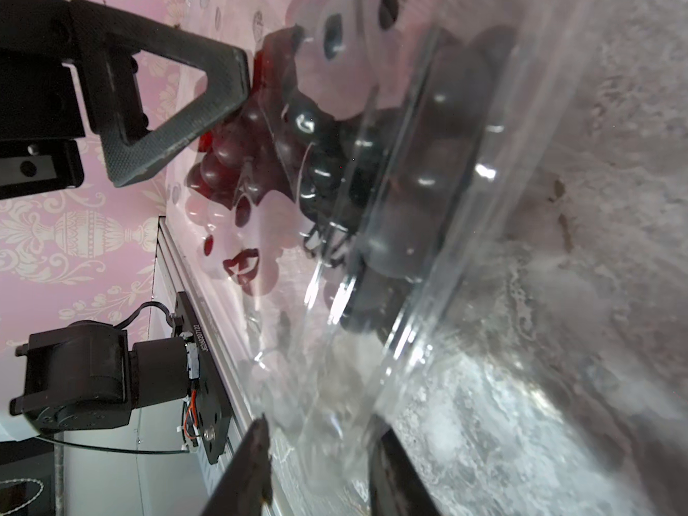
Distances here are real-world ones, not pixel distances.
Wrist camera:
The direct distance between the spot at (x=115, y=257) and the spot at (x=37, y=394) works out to 361 millimeters.
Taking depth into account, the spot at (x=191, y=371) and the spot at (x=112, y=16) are 322 millimeters apart.
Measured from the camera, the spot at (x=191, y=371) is 362 millimeters away.
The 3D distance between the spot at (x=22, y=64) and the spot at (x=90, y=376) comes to 271 millimeters.
